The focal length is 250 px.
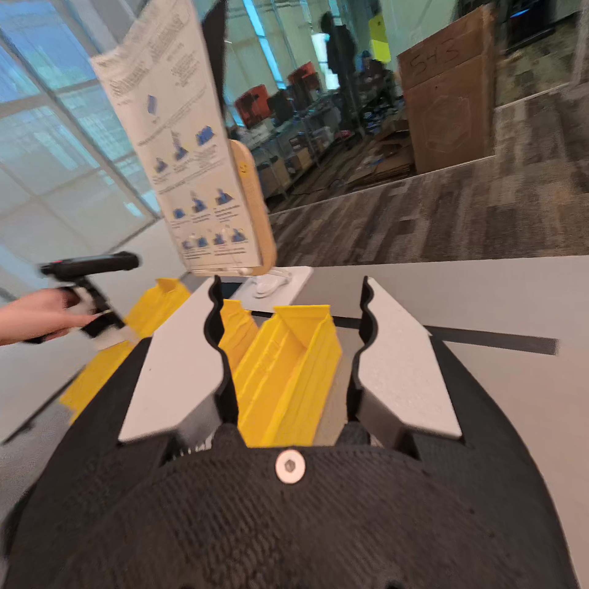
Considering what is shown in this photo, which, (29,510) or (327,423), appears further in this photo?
(327,423)

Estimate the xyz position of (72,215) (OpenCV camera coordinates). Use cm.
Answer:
(-224.8, -79.9, 249.9)

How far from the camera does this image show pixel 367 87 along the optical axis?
4319 millimetres

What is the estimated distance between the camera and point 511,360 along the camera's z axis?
0.299 meters

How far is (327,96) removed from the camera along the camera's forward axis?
14.618 ft

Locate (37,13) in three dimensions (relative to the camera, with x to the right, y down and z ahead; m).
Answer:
(-2.370, -2.593, 2.276)

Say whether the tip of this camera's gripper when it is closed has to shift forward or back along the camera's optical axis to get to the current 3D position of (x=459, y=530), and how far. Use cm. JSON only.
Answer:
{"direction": "back", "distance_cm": 11.1}

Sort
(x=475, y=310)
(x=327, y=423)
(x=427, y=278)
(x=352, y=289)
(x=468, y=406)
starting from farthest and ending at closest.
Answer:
1. (x=352, y=289)
2. (x=427, y=278)
3. (x=475, y=310)
4. (x=327, y=423)
5. (x=468, y=406)

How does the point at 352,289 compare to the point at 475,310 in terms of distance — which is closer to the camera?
the point at 475,310

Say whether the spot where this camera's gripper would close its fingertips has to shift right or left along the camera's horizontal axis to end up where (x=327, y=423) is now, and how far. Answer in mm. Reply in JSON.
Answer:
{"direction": "right", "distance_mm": 47}

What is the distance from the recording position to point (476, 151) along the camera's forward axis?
2.079m

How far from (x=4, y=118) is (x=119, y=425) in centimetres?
359.8

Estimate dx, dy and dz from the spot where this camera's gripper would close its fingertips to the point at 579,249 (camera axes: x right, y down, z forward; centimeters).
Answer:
(129.6, -19.1, 97.1)

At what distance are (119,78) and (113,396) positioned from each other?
0.676 metres

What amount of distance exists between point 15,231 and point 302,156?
3.742 m

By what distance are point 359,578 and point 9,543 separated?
2.342 ft

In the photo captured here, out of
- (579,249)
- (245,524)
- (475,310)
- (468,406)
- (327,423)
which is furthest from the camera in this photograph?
(579,249)

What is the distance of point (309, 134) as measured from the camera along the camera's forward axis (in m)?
4.404

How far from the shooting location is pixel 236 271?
49.6cm

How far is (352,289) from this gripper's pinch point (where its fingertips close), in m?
0.387

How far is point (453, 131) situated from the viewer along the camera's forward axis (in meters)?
2.052

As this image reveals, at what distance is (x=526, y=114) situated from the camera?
92.21 inches

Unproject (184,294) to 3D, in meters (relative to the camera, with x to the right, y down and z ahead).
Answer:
(-0.220, 0.000, 0.495)

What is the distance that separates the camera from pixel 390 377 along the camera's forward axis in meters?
0.073

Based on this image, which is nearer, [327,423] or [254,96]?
[327,423]

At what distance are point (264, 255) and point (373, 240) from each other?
167.2 centimetres

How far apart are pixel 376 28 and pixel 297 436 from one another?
7.448m
